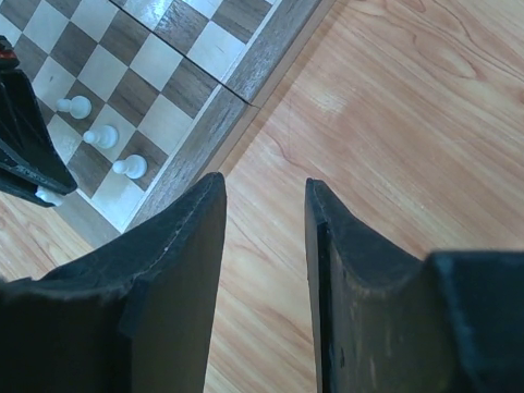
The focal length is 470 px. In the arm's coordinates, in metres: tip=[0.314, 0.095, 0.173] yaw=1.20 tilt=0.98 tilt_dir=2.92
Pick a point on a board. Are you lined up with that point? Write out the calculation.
Board: at (141, 21)
Where the gripper would land, going straight down: (330, 179)
Gap right in the image ≈ -0.123 m
Gap up in the image ≈ 0.108 m
Image right, in the arm's axes = (cos(yaw), sin(yaw)) = (cos(1.20), sin(1.20)) = (0.362, 0.932)
Image up, in the arm's axes = (-sin(yaw), cos(yaw)) = (-0.932, 0.362)
Move = gap right × image right + gap up × image up = -0.123 × (0.362, 0.932) + 0.108 × (-0.932, 0.362) = (-0.145, -0.076) m
Target = tip + move = (0.314, 0.095) + (-0.145, -0.076) = (0.169, 0.019) m
Length of the move = √((-0.145)² + (-0.076)²) = 0.164 m
Lined up (within 0.02 m)? 0.164 ≥ 0.02, so no
